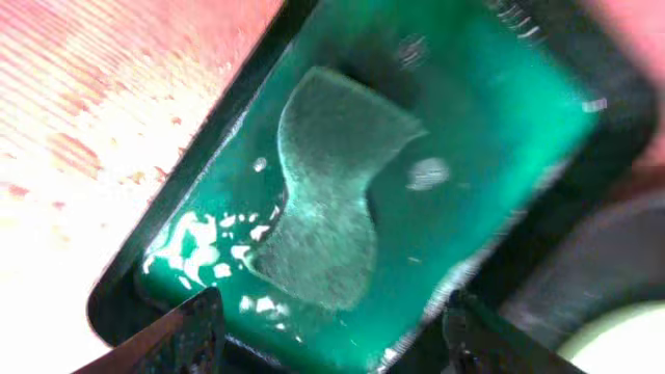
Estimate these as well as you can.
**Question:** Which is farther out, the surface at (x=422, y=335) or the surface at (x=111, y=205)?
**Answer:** The surface at (x=422, y=335)

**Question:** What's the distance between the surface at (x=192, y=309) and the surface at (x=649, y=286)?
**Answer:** 31.2 centimetres

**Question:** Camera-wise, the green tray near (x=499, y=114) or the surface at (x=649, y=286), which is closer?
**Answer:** The green tray near (x=499, y=114)

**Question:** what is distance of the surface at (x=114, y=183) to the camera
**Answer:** 18.9 centimetres

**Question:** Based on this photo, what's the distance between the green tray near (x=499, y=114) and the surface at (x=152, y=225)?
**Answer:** 20.9 centimetres

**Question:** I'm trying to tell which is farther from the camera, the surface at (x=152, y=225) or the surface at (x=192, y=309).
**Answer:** The surface at (x=152, y=225)

